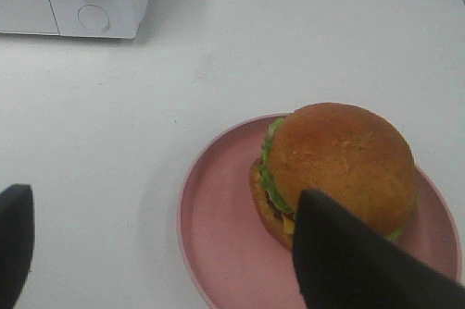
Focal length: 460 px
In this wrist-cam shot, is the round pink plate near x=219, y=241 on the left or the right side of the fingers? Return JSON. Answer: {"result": "right"}
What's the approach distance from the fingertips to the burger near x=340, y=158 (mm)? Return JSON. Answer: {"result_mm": 164}
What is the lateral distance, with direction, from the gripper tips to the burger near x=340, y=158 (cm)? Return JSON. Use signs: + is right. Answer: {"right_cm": 11.4}
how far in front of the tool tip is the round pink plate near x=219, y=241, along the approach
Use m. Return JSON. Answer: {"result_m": 0.204}
